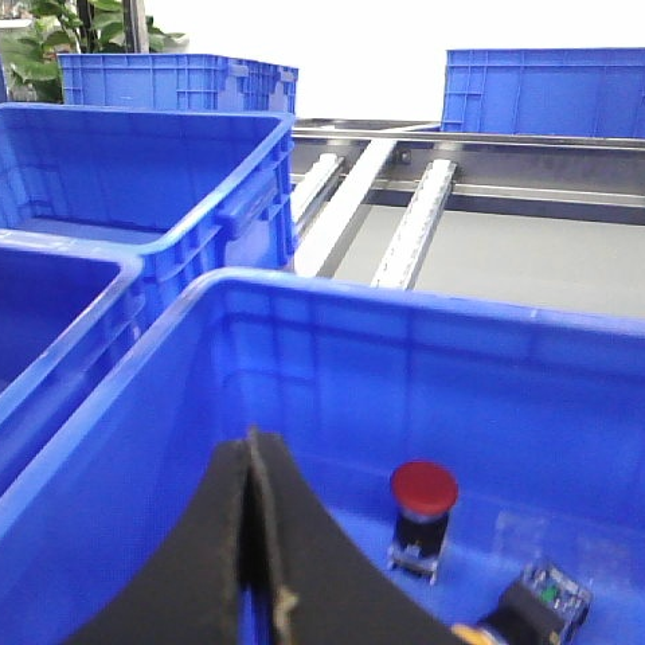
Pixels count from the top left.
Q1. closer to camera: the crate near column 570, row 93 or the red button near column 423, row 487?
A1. the red button

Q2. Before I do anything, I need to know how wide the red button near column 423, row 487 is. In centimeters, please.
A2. ~3.8 cm

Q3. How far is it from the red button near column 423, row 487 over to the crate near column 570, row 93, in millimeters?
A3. ~1170 mm

